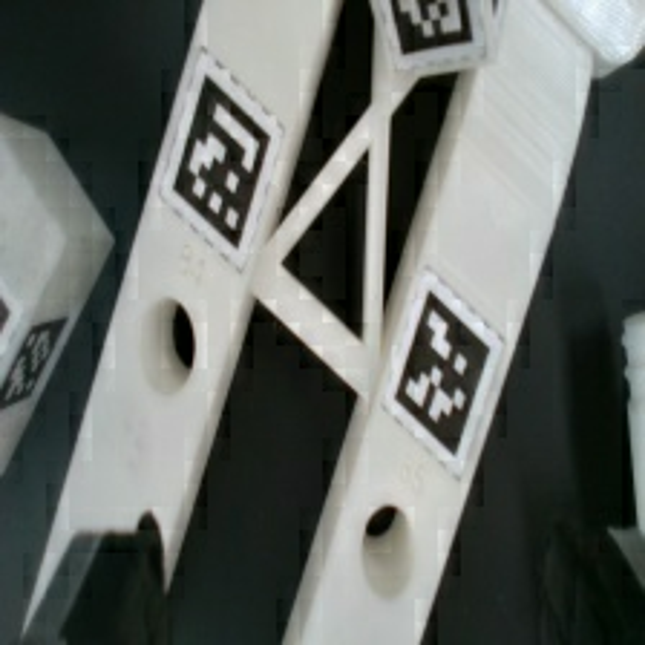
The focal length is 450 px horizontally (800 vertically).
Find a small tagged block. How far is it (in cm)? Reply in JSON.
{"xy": [424, 35], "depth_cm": 12.1}
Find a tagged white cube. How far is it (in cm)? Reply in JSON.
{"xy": [56, 246], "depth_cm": 12.6}
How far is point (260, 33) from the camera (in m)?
0.124
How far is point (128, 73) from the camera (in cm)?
15.2
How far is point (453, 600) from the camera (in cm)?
16.1
